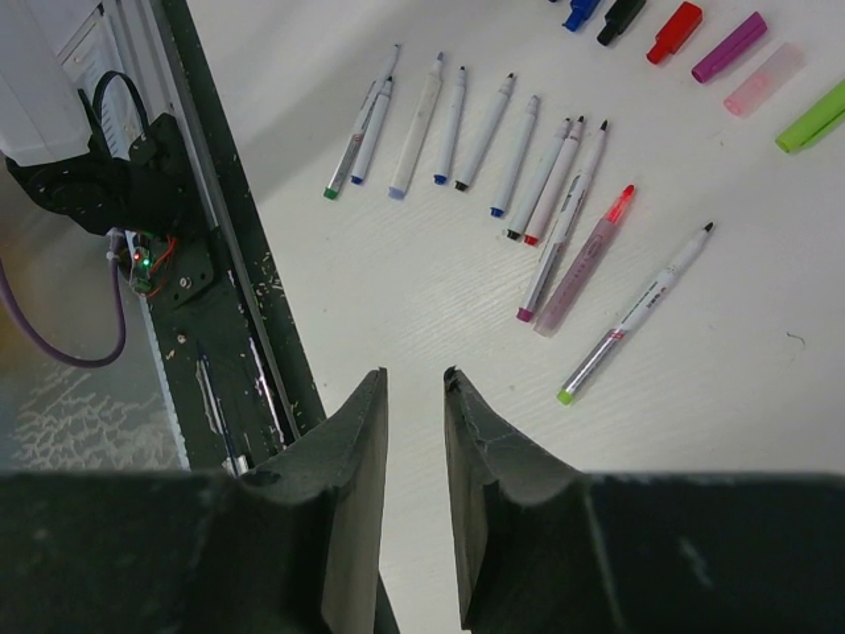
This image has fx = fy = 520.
the pale pink translucent cap at (784, 62) forward offset from the fingertips along the approach axis (centimeters) ... 20.3
the red cap at (676, 32) forward offset from the fingertips along the approach axis (centimeters) ... 23.6
the magenta cap at (753, 29) forward offset from the fingertips along the approach axis (centimeters) ... 21.8
the lime-green cylindrical cap at (820, 119) forward offset from the fingertips along the approach axis (centimeters) ... 16.6
